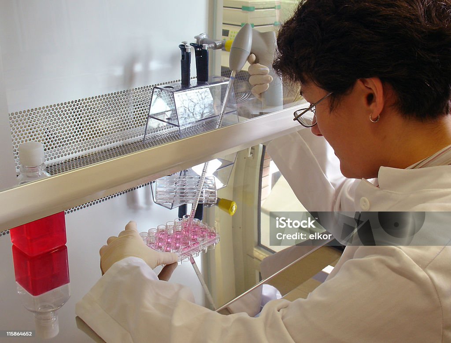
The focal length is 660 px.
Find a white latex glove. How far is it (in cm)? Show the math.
Location: (134, 249)
Opposite edges: (103, 246), (176, 263)
Span in pixels = sqrt((176 - 103)**2 + (263 - 246)**2) = 75 px
True span ~ 12.5 cm
Depth = focal length * true span / span in pixels = 660 * 12.5 / 75 = 110.0 cm
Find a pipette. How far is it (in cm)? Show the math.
Location: (236, 67)
Opposite edges: (190, 225), (248, 23)
Span in pixels = sqrt((248 - 190)**2 + (225 - 23)**2) = 210 px
True span ~ 39.4 cm
Depth = focal length * true span / span in pixels = 660 * 39.4 / 210 = 123.8 cm
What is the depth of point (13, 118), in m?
1.039
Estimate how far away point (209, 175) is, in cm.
140.4
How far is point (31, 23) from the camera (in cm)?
103.7
